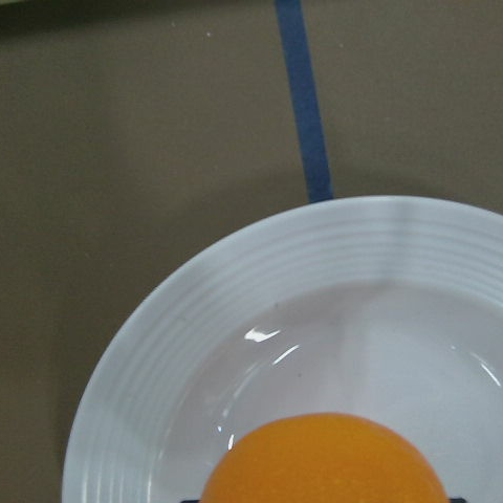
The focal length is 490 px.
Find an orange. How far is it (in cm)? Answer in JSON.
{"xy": [312, 458], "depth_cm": 13.6}
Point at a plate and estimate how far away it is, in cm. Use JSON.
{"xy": [434, 319], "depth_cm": 17.9}
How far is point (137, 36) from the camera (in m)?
0.19
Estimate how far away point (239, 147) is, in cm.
19.3
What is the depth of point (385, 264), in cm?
16.6
